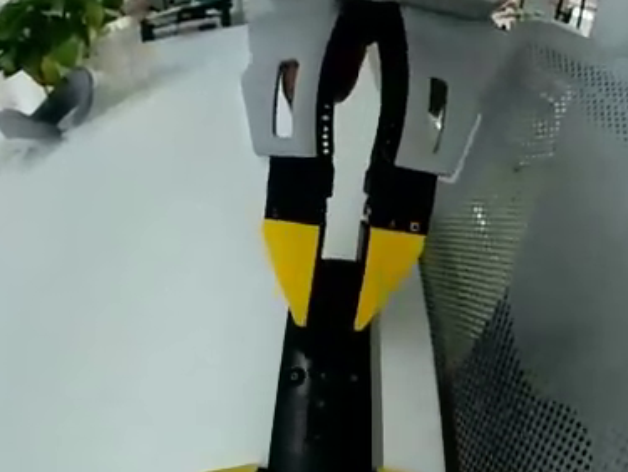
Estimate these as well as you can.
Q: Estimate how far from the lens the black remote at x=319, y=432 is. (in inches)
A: roughly 4.3in
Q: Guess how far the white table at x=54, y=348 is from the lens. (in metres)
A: roughly 0.156m
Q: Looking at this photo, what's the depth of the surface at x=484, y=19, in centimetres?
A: roughly 9.1cm
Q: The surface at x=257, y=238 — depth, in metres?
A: roughly 0.218m
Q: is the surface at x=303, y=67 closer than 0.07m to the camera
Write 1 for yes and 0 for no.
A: 0
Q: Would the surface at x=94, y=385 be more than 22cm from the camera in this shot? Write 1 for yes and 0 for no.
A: 0
